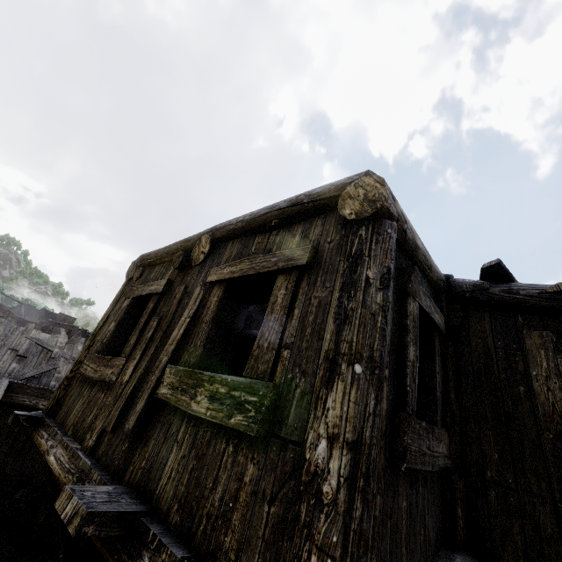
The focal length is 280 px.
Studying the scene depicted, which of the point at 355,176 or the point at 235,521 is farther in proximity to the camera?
the point at 355,176

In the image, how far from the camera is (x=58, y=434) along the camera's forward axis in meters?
3.26

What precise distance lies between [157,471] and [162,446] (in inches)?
6.7

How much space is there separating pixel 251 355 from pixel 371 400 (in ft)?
2.98

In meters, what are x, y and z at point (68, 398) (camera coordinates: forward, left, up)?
(3.95, 2.98, -1.65)

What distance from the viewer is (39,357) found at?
522 inches

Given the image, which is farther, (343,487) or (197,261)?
(197,261)

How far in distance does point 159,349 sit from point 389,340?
241 centimetres

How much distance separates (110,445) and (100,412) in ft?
1.75

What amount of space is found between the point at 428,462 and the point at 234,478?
1413 millimetres

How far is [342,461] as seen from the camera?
1373 millimetres

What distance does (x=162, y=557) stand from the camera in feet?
5.13

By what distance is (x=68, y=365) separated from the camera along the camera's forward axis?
1384cm

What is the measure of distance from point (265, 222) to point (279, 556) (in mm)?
2617

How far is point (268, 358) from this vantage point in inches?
77.8

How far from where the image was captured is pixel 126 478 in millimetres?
2295

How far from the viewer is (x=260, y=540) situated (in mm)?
1411

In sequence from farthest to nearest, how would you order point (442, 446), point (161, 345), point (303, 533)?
point (161, 345), point (442, 446), point (303, 533)

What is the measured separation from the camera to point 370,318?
5.78 ft

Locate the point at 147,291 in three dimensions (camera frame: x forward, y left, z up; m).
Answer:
(4.05, 1.92, -0.15)

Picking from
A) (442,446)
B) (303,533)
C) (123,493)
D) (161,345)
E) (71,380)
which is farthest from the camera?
(71,380)

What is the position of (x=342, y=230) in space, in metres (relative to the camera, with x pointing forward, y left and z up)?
(2.31, -0.51, 0.42)

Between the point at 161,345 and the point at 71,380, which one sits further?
the point at 71,380
